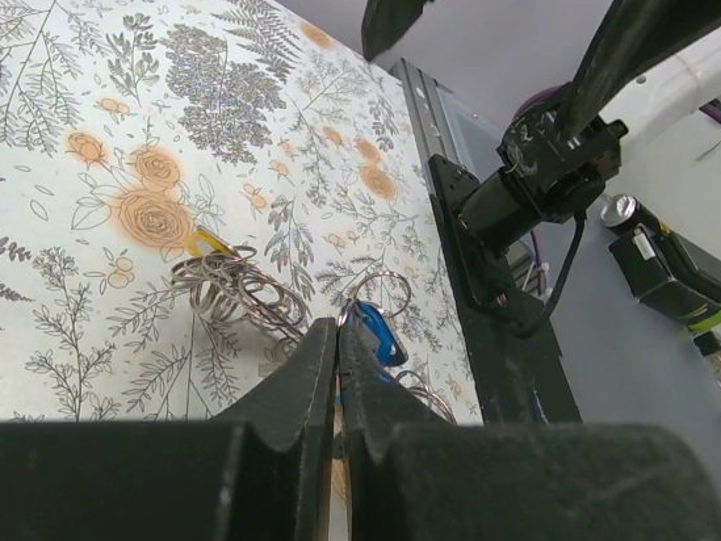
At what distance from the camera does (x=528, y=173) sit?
0.424 metres

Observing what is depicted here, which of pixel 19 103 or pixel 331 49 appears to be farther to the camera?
pixel 331 49

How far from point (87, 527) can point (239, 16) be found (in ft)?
1.712

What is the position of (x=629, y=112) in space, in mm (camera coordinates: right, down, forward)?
(201, -118, 388)

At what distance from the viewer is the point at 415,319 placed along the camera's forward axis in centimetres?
36.9

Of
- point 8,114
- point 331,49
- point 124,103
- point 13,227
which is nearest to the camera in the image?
point 13,227

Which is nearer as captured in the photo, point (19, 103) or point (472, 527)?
point (472, 527)

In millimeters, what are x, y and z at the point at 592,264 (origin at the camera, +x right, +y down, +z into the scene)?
(297, -8, 667)

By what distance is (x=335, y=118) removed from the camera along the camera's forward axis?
0.474 meters

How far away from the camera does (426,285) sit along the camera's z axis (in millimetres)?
403

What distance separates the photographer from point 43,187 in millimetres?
247

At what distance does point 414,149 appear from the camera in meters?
0.538

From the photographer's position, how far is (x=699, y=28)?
145 millimetres

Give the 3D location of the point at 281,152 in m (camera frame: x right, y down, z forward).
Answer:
(-0.060, -0.089, 0.389)

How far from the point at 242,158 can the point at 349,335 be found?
0.259 meters

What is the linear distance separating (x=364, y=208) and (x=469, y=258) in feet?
0.360

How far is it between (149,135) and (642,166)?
275.1 centimetres

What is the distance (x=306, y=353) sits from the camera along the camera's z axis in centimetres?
11.3

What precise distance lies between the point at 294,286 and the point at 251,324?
0.153ft

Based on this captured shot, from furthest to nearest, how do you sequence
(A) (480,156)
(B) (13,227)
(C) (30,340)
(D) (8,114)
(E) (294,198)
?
1. (A) (480,156)
2. (E) (294,198)
3. (D) (8,114)
4. (B) (13,227)
5. (C) (30,340)

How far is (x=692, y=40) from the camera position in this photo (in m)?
0.146

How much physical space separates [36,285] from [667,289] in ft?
2.323

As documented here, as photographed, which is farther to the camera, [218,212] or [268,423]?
[218,212]
